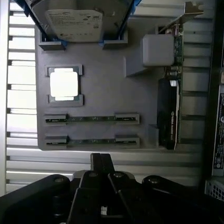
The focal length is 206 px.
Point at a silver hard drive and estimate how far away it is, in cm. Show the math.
Position in the image: (74, 21)
Edge pixels: (37, 18), (127, 15)
Span in the image = √((127 - 37)² + (18 - 15)²) = 90 px
Physical span ≈ 9.7 cm
Depth = focal length · physical span / span in the image = 206 · 9.7 / 90 = 22.2 cm
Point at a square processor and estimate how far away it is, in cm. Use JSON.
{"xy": [64, 84], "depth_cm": 31.1}
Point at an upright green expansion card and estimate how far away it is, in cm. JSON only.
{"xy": [170, 104], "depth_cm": 25.4}
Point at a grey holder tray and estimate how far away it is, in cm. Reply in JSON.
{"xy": [90, 75], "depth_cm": 32.2}
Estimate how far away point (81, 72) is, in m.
0.313
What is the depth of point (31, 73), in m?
0.332
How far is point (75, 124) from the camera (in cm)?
32.7
